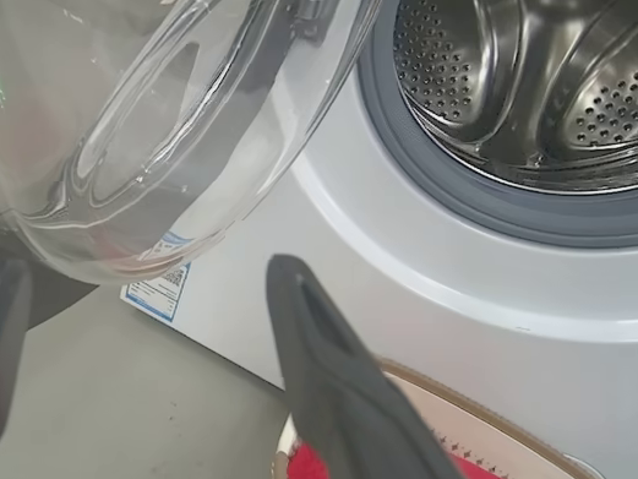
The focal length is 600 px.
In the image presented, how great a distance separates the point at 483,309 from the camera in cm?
60.3

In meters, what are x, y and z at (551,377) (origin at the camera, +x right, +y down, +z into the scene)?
(0.197, 0.120, 0.616)

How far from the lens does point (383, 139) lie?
0.558m

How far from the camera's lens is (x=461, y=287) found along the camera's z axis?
1.994ft

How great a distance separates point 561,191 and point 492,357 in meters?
0.165

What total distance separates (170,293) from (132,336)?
72 millimetres

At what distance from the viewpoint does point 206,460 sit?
623mm

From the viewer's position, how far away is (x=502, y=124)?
554 mm

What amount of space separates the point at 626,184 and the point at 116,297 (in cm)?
53.7

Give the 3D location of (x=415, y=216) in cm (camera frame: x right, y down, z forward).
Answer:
(8.4, -2.1, 58.8)

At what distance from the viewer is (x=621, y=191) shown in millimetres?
543

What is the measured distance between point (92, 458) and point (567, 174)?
1.621ft

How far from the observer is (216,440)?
0.644 metres

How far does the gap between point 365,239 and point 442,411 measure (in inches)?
7.20

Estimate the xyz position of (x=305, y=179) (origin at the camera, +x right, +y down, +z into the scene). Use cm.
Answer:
(-1.2, -5.5, 57.9)

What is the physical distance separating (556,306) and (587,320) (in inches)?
0.95

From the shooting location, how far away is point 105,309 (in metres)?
0.718

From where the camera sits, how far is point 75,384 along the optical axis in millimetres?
625
